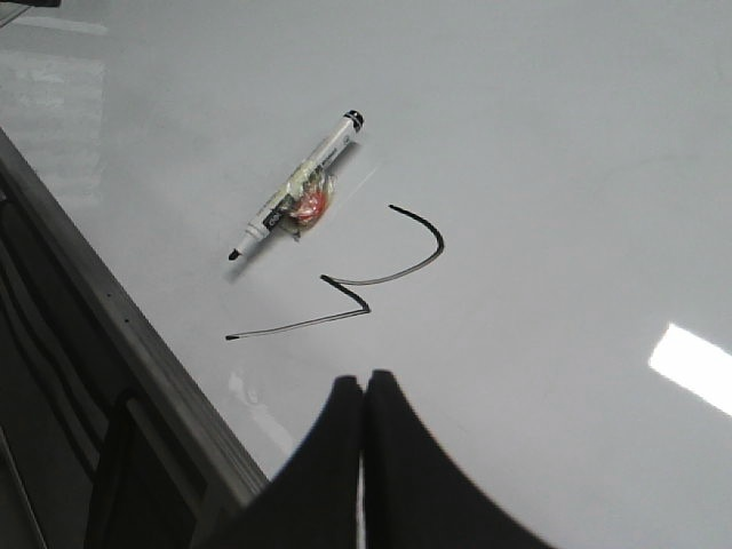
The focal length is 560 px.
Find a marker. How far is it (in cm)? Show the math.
Location: (283, 200)
Opposite edges: (231, 259), (359, 114)
Size in the image = sqrt((359 - 231)^2 + (259 - 114)^2) = 193 px
Actual size ≈ 13.7 cm
Distance = focal length * actual size / size in the image = 560 * 13.7 / 193 = 39.8 cm
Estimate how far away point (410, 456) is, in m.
0.081
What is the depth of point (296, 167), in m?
0.429
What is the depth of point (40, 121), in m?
0.579
